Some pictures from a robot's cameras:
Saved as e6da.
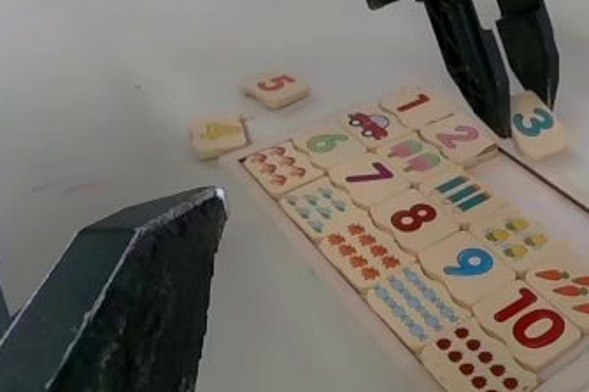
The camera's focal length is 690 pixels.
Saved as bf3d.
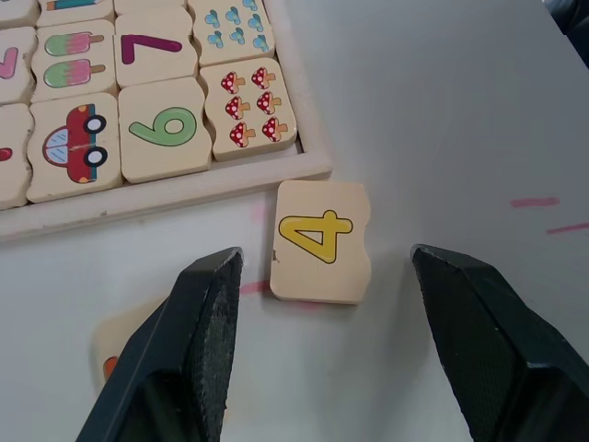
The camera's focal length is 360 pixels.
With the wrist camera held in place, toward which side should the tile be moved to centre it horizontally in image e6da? Left.
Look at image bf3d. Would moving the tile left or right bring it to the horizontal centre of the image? Right.
